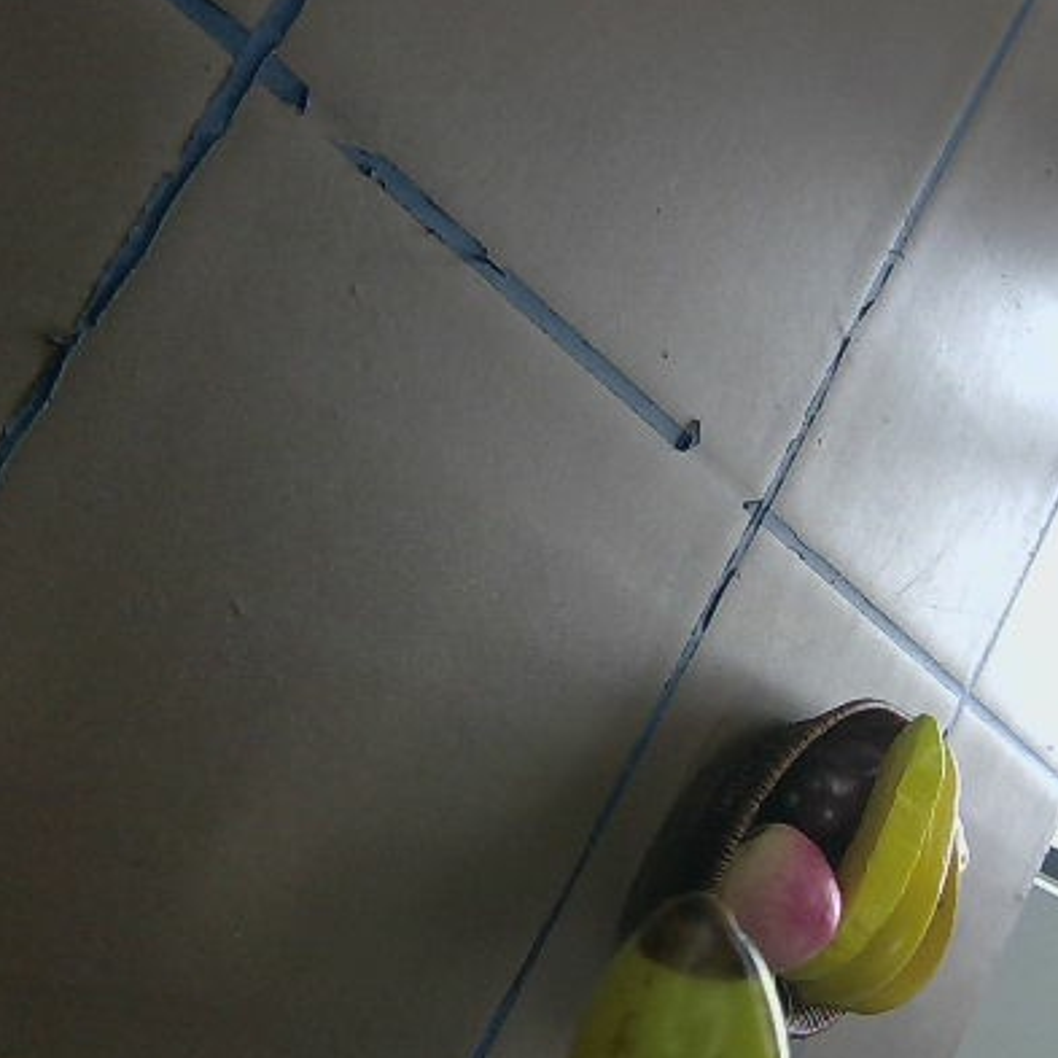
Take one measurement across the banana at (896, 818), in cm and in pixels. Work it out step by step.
Actual size ≈ 17.0 cm
Endpoints: (825, 979), (938, 726)
Size in pixels = √((938 − 825)² + (979 − 726)²) = 277 px
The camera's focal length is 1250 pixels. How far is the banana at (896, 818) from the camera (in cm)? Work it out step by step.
Distance from the camera = focal length × actual size ÷ size in pixels = 1250 × 17.0 ÷ 277 = 76.7 cm
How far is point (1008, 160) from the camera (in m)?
0.807
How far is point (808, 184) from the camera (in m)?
0.651
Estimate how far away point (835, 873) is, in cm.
76.9
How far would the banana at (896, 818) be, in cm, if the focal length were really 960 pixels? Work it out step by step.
Distance from the camera = focal length × actual size ÷ size in pixels = 960 × 17.0 ÷ 277 = 58.9 cm
